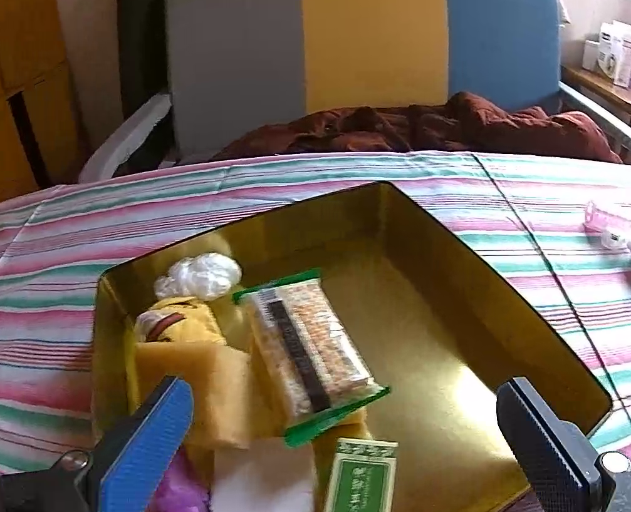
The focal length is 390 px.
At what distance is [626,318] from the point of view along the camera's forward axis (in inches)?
10.39

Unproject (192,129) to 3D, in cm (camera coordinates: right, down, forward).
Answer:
(-34.5, -35.1, 99.5)

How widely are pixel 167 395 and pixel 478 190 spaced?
42.6 cm

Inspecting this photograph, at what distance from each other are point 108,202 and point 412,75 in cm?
78.8

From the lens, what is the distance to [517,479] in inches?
7.19

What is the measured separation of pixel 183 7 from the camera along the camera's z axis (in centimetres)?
84.2

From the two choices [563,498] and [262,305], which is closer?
[563,498]

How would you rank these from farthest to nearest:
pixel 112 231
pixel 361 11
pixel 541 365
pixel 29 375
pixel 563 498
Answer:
pixel 361 11 → pixel 112 231 → pixel 29 375 → pixel 541 365 → pixel 563 498

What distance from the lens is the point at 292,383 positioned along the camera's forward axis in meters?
0.192

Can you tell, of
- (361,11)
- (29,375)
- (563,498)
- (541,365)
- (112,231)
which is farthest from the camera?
(361,11)

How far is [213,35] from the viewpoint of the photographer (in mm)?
874

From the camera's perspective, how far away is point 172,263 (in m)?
0.312

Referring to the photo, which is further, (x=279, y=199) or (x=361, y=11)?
(x=361, y=11)

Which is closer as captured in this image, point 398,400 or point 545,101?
point 398,400

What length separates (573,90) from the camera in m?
0.883

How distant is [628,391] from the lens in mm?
207

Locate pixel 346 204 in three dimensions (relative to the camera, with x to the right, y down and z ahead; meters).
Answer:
(0.028, -0.047, 0.347)

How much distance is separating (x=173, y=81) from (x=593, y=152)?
39.64 inches

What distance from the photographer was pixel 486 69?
0.881 m

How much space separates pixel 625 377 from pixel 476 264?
159 millimetres

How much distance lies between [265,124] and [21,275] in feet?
2.450

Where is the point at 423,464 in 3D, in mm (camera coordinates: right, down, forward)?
(64, 126, 201)

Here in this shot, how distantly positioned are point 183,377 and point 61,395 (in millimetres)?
166
